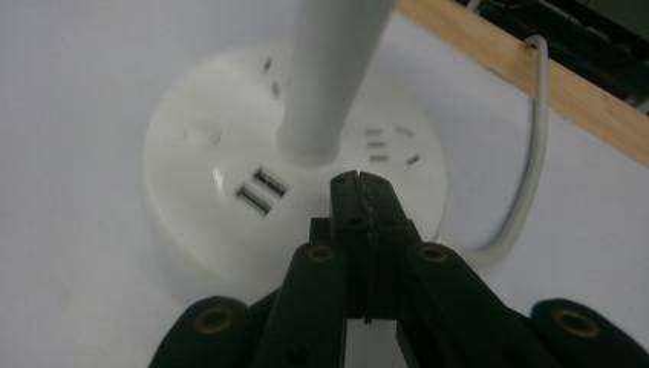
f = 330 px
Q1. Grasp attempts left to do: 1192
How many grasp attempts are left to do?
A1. There are 1192 grasp attempts left to do.

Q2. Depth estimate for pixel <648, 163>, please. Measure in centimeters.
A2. 22.8

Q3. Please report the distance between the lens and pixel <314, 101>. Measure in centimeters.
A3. 9.8

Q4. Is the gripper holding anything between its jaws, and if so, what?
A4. No, nothing

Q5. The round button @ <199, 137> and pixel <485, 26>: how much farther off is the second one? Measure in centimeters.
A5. 17.5

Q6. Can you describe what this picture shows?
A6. A black gripper with closed jaws reaches over a round white base with power sockets, two USB ports and an upright post, sitting on a pale surface.

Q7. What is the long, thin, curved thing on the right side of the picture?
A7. A white cable

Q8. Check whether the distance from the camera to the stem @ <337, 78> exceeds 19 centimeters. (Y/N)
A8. N.

